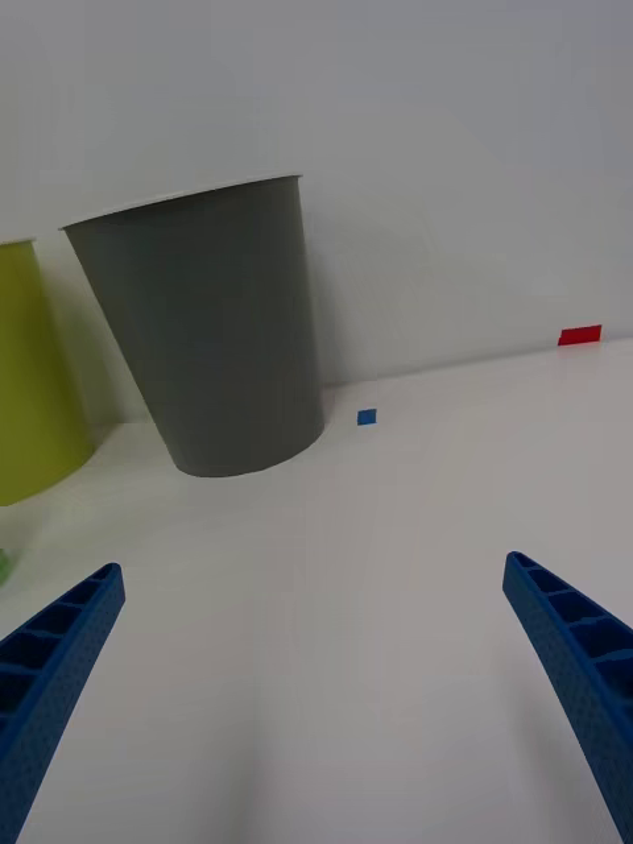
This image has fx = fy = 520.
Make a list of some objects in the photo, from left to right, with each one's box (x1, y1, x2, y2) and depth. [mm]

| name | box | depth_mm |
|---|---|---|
| green object | [0, 241, 94, 505] | 503 |
| dark gray bin | [63, 175, 323, 476] | 386 |
| blue tape piece | [357, 409, 377, 426] | 515 |
| red tape piece | [558, 324, 601, 347] | 579 |

